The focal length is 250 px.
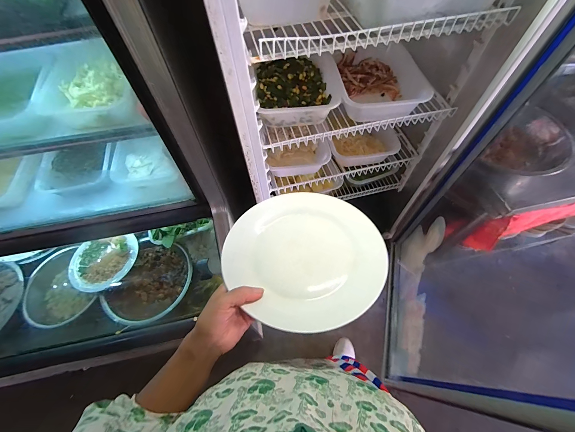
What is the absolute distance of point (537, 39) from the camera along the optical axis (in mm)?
463

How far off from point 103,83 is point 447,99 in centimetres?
89.2

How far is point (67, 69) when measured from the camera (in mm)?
658

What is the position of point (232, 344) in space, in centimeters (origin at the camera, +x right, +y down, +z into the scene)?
(-7.5, 17.5, 34.1)

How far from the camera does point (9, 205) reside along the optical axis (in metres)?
0.840

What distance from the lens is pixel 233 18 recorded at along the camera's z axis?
12.99 inches

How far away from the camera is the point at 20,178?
823 mm

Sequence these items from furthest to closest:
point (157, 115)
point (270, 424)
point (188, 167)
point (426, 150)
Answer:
point (426, 150)
point (188, 167)
point (157, 115)
point (270, 424)

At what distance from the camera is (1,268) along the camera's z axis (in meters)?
0.985

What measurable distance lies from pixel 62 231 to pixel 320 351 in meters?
1.174

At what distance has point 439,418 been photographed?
115.8 cm

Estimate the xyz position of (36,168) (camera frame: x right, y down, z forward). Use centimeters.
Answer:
(-83.1, -15.8, 83.1)

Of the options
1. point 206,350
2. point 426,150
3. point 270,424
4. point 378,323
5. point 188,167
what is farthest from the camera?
point 378,323

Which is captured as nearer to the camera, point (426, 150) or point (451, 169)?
point (451, 169)

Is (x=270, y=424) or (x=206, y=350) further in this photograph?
(x=206, y=350)

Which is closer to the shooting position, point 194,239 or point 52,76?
point 52,76

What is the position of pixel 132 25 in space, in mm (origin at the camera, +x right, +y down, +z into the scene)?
(-225, -277, 365)

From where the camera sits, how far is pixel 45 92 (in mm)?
644

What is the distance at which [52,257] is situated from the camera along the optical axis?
1048 millimetres

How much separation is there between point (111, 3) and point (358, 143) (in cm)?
64.7

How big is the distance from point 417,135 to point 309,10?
1.797ft

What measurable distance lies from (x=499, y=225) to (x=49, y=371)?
1.736 meters

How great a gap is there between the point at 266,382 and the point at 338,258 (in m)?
0.195
